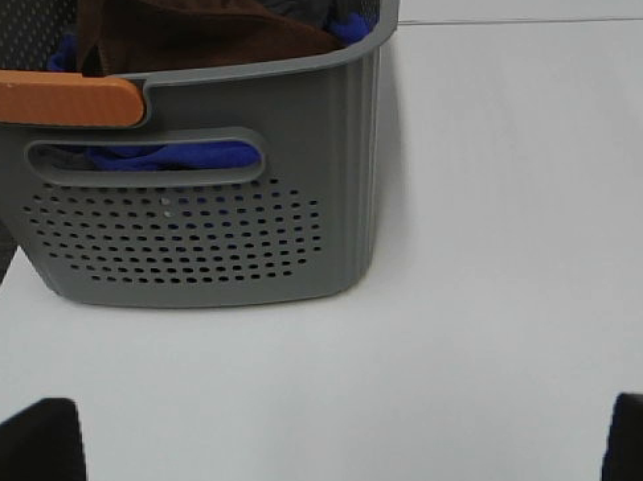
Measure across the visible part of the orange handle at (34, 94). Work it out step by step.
True size ≈ 2.6 cm
Opposite edges: (32, 125), (36, 72)
Size in the image = √((36 − 32)² + (125 − 72)²) = 53 px
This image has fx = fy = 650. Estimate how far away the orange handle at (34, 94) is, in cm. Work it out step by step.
Depth = focal length × true size ÷ size in the image = 650 × 2.6 ÷ 53 = 31.9 cm
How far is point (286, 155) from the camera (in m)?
0.347
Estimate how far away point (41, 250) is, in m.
0.411
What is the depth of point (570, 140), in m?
0.566
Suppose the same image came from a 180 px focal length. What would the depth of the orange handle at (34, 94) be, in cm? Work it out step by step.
Depth = focal length × true size ÷ size in the image = 180 × 2.6 ÷ 53 = 8.8 cm
